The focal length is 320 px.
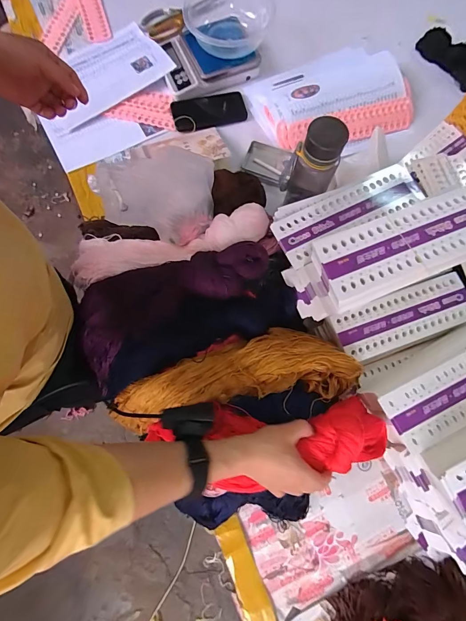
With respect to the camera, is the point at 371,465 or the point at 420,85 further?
the point at 420,85

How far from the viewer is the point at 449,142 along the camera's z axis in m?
0.614

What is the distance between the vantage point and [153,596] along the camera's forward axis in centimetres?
112.3

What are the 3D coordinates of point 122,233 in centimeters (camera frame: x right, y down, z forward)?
(-21.4, -14.9, 62.0)

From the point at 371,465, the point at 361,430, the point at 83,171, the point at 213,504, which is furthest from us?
the point at 83,171

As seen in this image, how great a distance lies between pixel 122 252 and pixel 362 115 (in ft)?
1.913

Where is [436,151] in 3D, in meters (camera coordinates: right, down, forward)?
(0.386, -0.302, 0.610)

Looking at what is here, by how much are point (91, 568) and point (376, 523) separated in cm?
105.5

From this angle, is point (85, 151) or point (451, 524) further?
point (85, 151)

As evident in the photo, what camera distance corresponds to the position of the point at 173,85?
73.0cm

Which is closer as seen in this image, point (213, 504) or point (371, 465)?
point (213, 504)

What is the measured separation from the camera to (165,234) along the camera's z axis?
1.768 ft

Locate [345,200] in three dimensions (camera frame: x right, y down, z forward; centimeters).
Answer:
(18.6, -18.3, 53.2)

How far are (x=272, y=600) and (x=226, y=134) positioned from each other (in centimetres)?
88.5

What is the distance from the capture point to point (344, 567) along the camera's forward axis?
0.532m

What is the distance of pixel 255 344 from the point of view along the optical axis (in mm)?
503

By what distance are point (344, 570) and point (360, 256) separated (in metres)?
0.513

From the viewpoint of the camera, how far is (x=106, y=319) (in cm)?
52.6

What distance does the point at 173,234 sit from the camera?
1.736 feet

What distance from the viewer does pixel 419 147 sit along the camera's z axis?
0.610 meters

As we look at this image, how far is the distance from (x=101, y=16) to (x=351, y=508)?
1.220 m

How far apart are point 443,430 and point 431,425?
0.018 m

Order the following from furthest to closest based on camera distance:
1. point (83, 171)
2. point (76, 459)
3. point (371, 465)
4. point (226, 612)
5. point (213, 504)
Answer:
1. point (226, 612)
2. point (83, 171)
3. point (371, 465)
4. point (213, 504)
5. point (76, 459)
